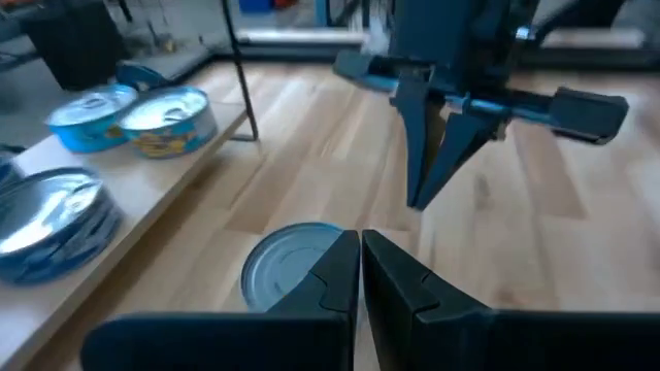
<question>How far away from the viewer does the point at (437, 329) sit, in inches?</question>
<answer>2.0 inches</answer>
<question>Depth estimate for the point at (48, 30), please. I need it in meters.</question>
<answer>2.609 meters</answer>
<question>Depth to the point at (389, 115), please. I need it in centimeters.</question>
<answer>42.8 centimeters</answer>
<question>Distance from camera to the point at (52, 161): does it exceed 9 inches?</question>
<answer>yep</answer>
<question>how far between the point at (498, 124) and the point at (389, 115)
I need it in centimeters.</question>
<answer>22.4 centimeters</answer>
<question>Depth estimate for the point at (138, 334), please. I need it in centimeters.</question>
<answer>3.4 centimeters</answer>
